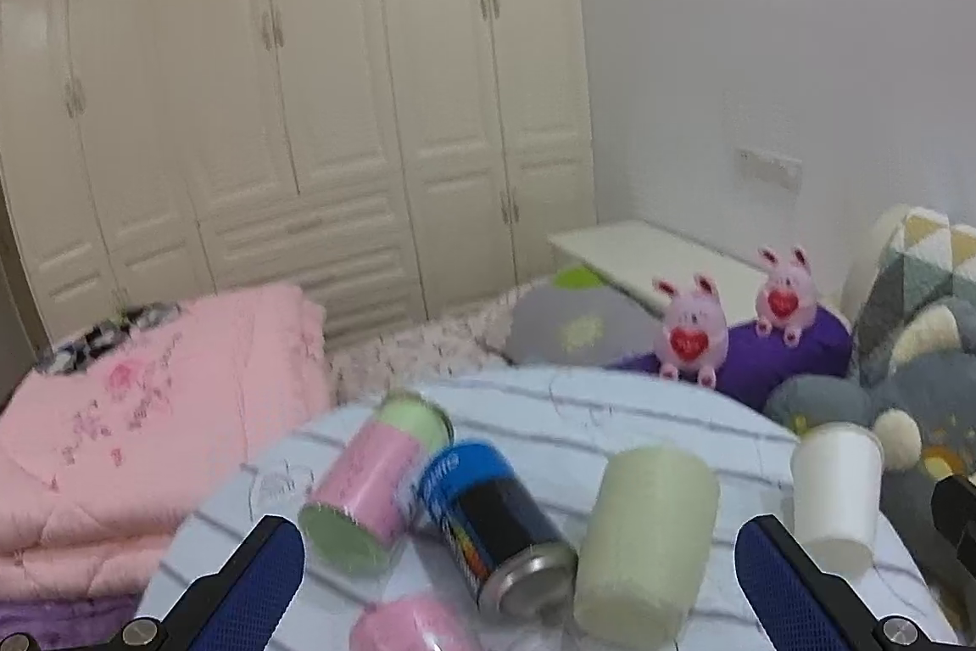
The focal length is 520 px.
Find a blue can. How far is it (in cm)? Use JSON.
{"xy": [515, 563], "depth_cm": 26.3}
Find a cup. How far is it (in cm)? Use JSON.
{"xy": [835, 463], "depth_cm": 28.4}
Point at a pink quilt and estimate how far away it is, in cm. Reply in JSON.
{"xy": [96, 463], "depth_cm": 67.7}
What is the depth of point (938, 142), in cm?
72.0
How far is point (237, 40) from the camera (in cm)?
134.1
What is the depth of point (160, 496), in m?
0.65
